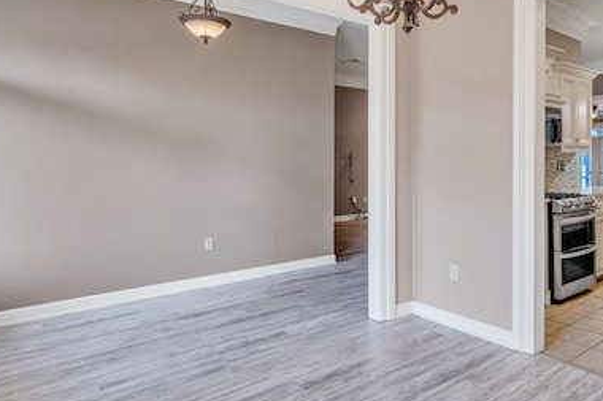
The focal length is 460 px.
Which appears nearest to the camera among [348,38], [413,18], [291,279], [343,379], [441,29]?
[413,18]

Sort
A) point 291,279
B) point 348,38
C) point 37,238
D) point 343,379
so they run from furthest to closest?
1. point 348,38
2. point 291,279
3. point 37,238
4. point 343,379

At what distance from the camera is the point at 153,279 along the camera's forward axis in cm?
465

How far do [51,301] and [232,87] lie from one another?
254 cm

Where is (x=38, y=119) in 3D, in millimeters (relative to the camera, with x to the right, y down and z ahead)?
(-2116, -681, 4045)

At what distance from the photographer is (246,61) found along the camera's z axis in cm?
503

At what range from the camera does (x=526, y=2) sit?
2738mm

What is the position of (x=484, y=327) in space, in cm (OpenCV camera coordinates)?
(132, 90, 323)

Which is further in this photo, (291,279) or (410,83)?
(291,279)

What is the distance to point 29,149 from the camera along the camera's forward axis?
403cm

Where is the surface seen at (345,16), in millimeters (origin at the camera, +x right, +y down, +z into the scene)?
(327, -1351, 3266)

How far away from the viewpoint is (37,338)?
3705mm

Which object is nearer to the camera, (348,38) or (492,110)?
(492,110)

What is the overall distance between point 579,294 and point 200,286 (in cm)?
371

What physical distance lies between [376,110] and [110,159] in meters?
2.47

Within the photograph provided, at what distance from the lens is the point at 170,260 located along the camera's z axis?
15.6ft

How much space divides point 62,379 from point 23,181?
70.4 inches

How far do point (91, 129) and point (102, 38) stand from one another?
2.66ft

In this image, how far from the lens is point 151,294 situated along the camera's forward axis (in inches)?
183

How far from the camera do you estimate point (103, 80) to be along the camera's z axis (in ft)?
14.1

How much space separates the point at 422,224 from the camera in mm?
3663

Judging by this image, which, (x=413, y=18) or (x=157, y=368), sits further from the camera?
(x=157, y=368)

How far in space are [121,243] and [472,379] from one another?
3.25m
